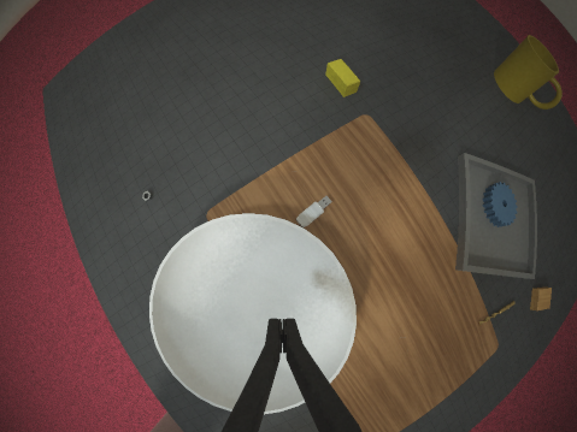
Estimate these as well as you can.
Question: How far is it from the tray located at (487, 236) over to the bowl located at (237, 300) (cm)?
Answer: Approx. 28.9 centimetres.

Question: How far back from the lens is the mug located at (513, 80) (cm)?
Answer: Approx. 24.9 centimetres.

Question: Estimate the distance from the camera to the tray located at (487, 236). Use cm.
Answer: Approx. 24.4 centimetres.

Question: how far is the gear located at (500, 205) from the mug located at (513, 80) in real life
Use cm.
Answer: Approx. 21.2 centimetres.

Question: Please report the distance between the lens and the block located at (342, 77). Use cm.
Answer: Approx. 25.1 centimetres.

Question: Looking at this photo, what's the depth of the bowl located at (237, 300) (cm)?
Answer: Approx. 23.5 centimetres.

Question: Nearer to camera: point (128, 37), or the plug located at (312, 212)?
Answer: The plug located at (312, 212).

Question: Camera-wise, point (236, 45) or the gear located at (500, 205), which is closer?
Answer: The gear located at (500, 205).

